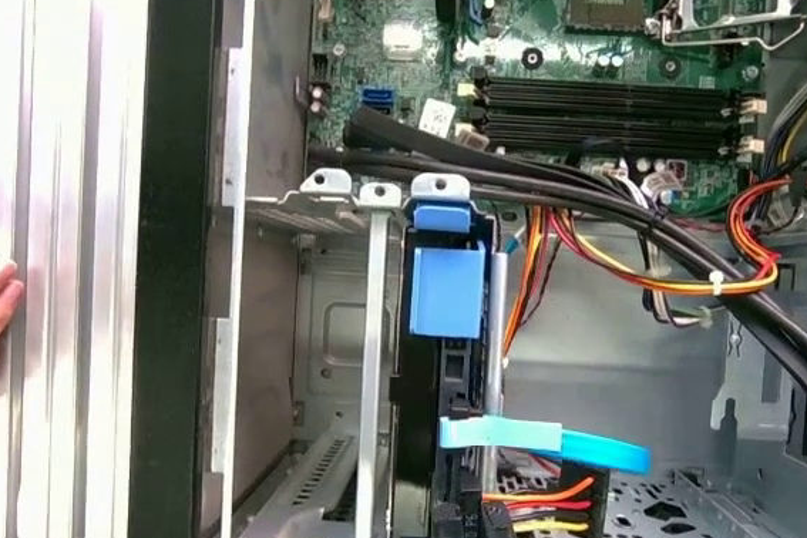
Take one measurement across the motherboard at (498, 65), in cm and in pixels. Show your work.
Real size ≈ 24.4 cm
Opposite edges: (312, 50), (759, 88)
Apparent size = √((759 - 312)² + (88 - 50)²) = 449 px
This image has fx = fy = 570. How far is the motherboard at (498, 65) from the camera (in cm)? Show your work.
Distance = focal length × real size / apparent size = 570 × 24.4 / 449 = 31.0 cm
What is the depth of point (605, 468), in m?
0.172
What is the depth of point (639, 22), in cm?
30.2
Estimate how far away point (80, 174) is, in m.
0.330
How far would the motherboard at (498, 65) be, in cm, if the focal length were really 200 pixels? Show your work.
Distance = focal length × real size / apparent size = 200 × 24.4 / 449 = 10.9 cm
